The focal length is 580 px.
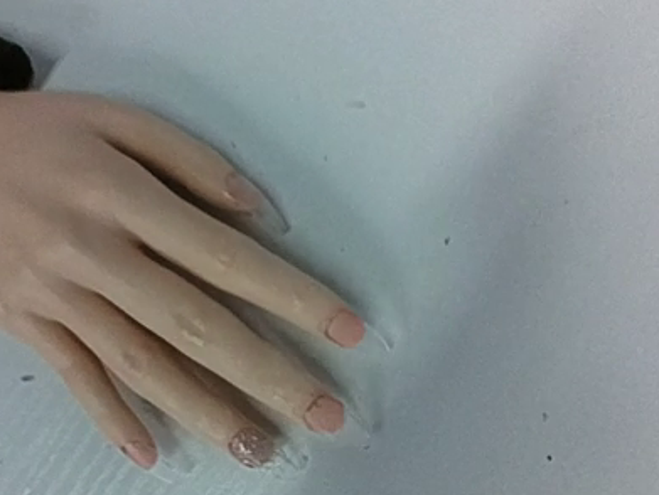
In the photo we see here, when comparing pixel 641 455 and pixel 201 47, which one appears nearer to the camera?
pixel 641 455

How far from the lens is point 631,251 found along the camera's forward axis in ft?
0.597

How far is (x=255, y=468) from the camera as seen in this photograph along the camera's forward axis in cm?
16.6

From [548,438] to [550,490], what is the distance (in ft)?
0.054

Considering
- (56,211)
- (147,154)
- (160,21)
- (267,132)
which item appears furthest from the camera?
(160,21)

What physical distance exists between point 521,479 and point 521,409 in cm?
2.1

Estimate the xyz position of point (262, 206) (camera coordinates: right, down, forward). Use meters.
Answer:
(-0.022, -0.013, 0.186)

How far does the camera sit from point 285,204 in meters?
0.193

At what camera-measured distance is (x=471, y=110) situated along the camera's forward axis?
0.658ft

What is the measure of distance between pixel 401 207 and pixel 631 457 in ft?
0.365

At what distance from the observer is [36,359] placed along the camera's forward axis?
0.589 feet

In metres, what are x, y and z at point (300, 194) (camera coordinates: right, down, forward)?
(-0.009, -0.018, 0.193)

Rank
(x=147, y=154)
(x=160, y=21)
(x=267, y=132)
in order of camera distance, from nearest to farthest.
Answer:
1. (x=147, y=154)
2. (x=267, y=132)
3. (x=160, y=21)

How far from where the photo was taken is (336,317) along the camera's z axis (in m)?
0.162

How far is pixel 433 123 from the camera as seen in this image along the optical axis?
0.199 meters

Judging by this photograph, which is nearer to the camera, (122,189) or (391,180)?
(122,189)

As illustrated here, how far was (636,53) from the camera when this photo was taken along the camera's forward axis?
0.207m

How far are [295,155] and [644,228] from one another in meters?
0.125

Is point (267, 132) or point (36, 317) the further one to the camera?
point (267, 132)

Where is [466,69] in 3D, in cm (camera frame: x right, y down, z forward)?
(5.1, -6.6, 20.6)

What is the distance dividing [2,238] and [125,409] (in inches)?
2.58

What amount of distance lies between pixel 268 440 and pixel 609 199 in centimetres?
13.9

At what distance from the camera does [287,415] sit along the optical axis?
0.517 feet
